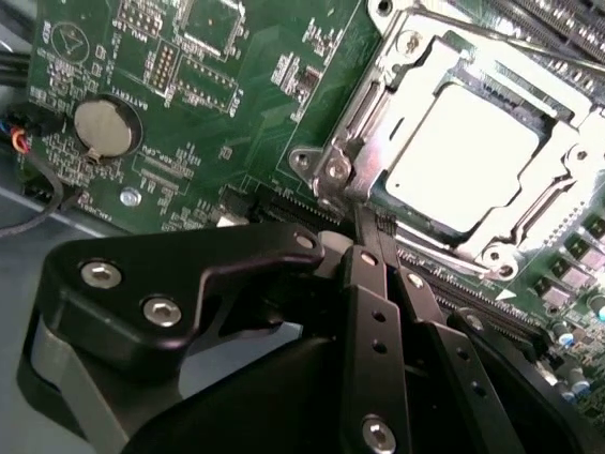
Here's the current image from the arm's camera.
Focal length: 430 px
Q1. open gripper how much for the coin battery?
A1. Roughly 2.2 centimetres.

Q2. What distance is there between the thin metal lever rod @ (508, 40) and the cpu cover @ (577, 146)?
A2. Roughly 4.2 centimetres.

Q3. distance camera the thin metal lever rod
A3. Roughly 13.0 centimetres.

